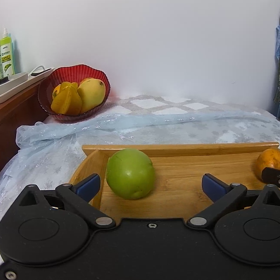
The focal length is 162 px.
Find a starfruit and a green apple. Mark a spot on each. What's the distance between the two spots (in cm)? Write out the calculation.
Starfruit: pixel (67, 102), depth ≈ 34.0 cm
Green apple: pixel (130, 173), depth ≈ 16.2 cm
Difference in the image plane ≈ 21.5 cm
Depth difference = 34.0 - 16.2 = 17.8 cm
Total distance = sqrt(difference in the image plane^2 + depth difference^2) = sqrt(21.5^2 + 17.8^2) = 27.9 cm
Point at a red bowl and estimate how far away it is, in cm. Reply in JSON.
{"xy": [45, 90], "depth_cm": 38.2}
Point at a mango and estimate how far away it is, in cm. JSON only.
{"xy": [91, 95], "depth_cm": 37.6}
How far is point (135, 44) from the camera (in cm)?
48.5
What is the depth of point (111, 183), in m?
0.17
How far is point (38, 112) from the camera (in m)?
0.39
